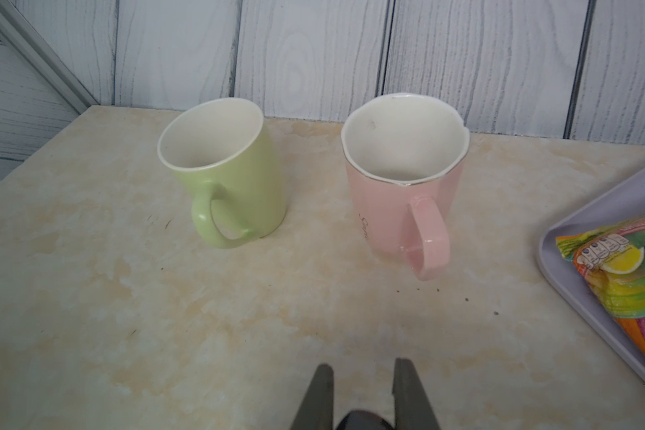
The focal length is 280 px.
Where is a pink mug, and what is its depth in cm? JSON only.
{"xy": [407, 135], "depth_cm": 21.8}
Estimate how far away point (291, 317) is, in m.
0.232
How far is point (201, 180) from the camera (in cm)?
19.6
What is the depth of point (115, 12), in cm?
35.6
